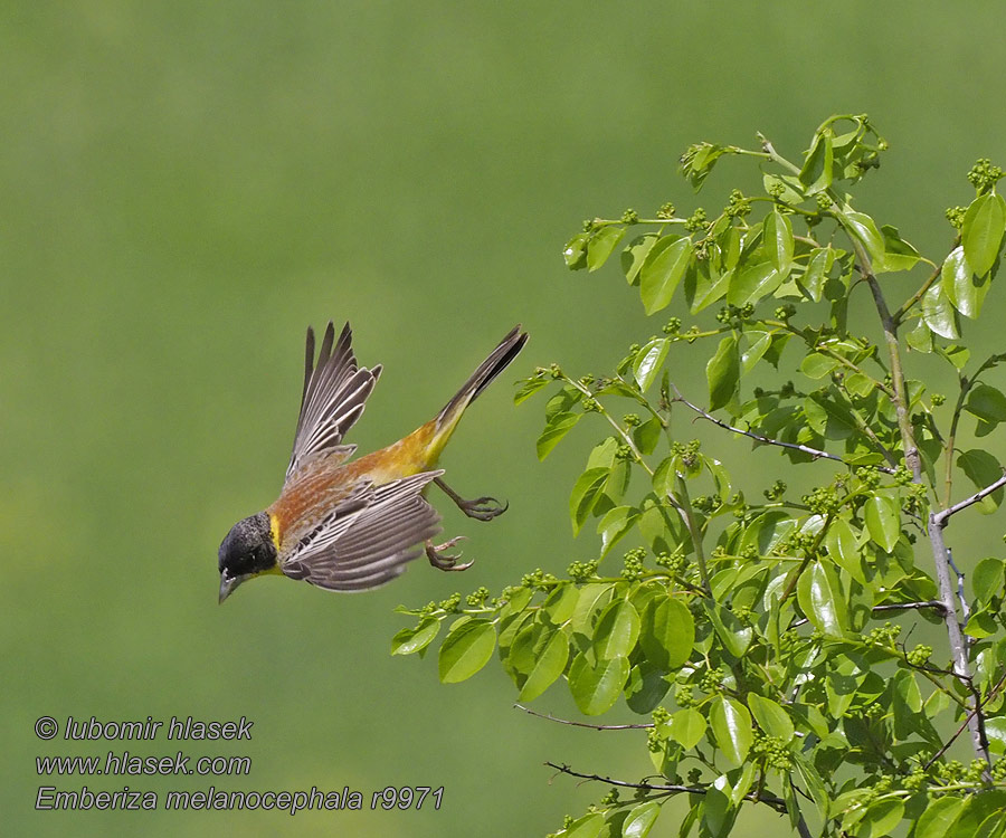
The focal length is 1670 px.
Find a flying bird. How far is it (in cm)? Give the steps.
Location: (361, 492)
Endpoints: (220, 601), (515, 326)
Apparent span = √((515 − 220)² + (601 − 326)²) = 403 px
True span ≈ 15.8 cm
Depth = focal length × true span ÷ apparent span = 1670 × 15.8 ÷ 403 = 65.5 cm
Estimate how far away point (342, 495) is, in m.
0.658
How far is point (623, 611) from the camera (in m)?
0.437
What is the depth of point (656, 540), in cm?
49.3
